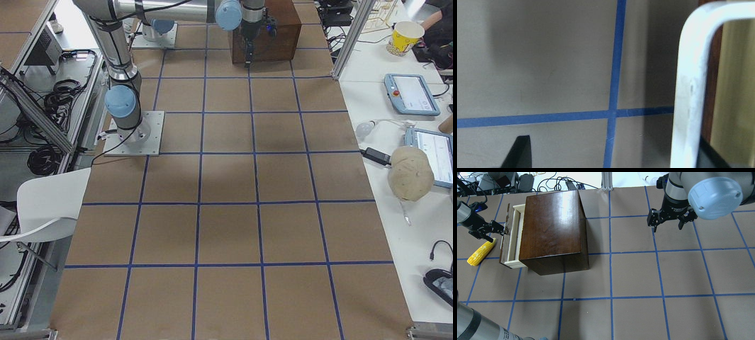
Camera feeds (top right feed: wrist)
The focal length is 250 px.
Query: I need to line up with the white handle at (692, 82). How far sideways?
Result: I'd say 46 mm right.
